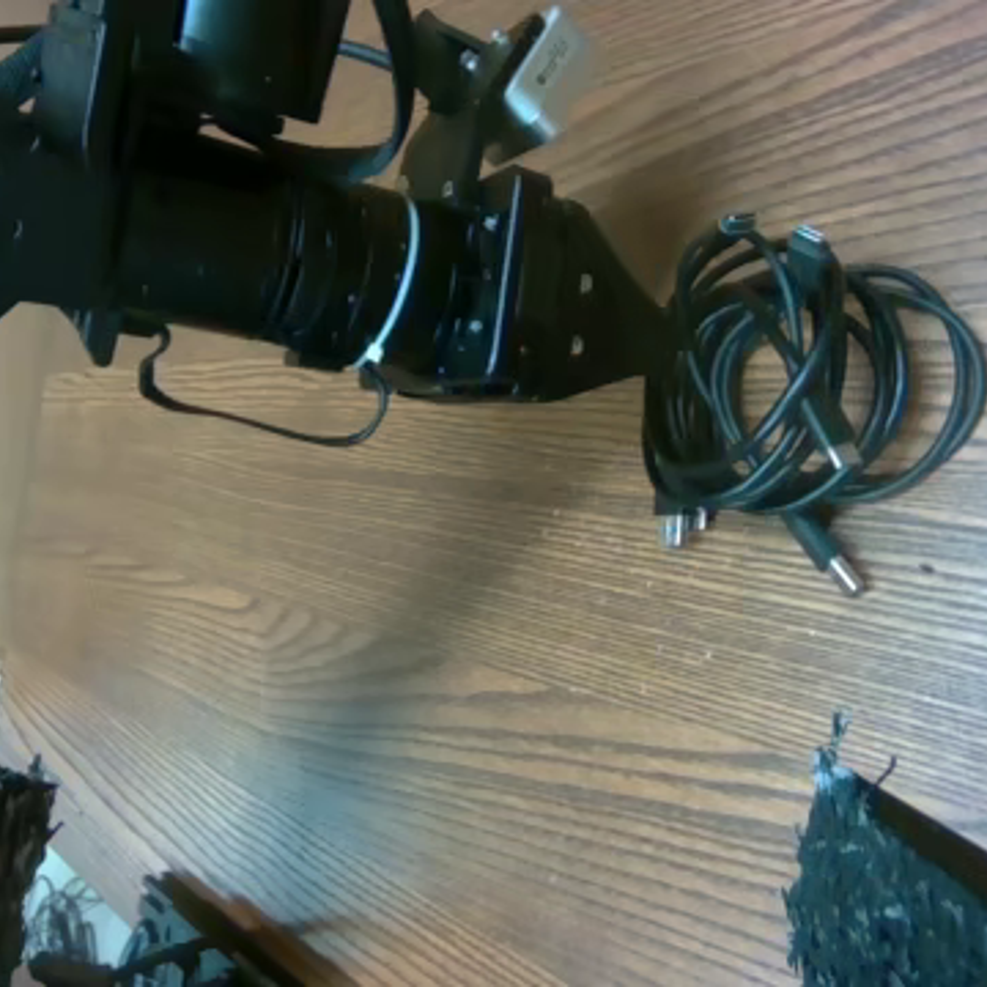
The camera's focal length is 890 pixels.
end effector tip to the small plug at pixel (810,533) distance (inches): 10
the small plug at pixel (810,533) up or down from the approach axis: down
